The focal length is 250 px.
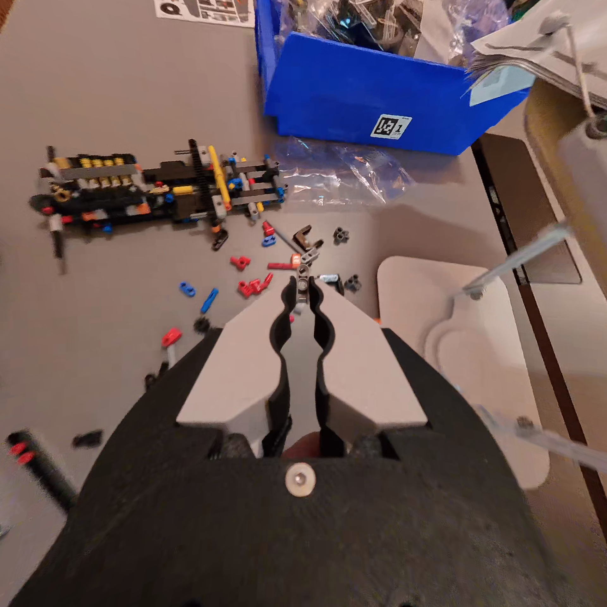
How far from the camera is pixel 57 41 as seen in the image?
11.01 inches

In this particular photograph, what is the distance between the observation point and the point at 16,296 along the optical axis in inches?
7.82

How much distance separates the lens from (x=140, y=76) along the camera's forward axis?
290 mm

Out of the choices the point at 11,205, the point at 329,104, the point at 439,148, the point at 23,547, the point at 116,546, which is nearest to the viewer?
the point at 116,546

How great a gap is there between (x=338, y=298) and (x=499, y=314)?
0.272m

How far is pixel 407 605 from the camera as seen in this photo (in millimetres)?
37

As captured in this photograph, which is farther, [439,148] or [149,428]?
[439,148]

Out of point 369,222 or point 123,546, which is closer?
point 123,546

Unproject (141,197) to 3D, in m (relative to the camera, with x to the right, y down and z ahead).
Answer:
(-0.137, -0.089, 0.215)

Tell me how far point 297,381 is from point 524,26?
0.305m

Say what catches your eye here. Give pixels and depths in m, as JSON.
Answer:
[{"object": "grey beam", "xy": [303, 285], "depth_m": 0.146}, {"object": "part-built chassis", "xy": [158, 190], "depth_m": 0.236}, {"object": "counter", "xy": [99, 99], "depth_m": 0.269}]

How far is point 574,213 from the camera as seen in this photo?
12.9 cm

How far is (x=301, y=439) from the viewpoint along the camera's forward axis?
210mm

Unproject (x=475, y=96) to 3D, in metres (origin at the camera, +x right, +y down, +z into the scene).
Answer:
(0.159, -0.192, 0.237)

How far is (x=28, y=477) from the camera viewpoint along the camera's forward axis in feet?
0.552

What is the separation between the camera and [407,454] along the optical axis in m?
0.057

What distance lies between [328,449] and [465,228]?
0.309 metres

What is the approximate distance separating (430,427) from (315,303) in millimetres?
73
